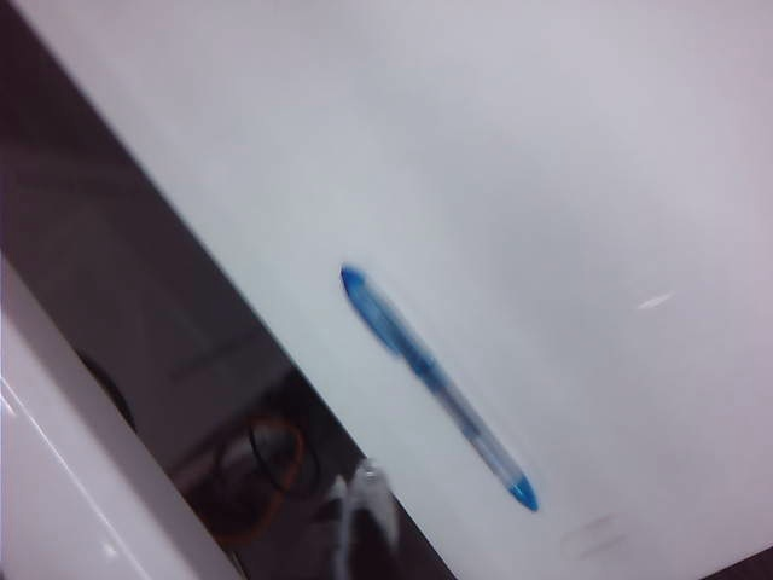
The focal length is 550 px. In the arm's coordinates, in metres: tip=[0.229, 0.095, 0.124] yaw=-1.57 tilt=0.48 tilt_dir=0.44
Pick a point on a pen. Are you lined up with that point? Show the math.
Pen: pixel (435, 384)
Where the gripper would land: (460, 320)
Error right in the picture: about -0.012 m
Error up in the picture: about -0.035 m
Picture right, in the arm's axes = (cos(yaw), sin(yaw)) = (cos(-1.57), sin(-1.57)) = (0.001, -1.000)
Picture up, in the arm's axes = (-sin(yaw), cos(yaw)) = (1.000, 0.001)
Move = error right * picture right + error up * picture up = -0.012 * (0.001, -1.000) + (-0.035) * (1.000, 0.001) = (-0.035, 0.012) m
New position = tip + move = (0.229, 0.095) + (-0.035, 0.012) = (0.194, 0.107) m
Distance to move = sqrt((-0.035)^2 + 0.012^2) = 0.037 m
Lined up (within 0.02 m)? 0.037 >= 0.02, so no
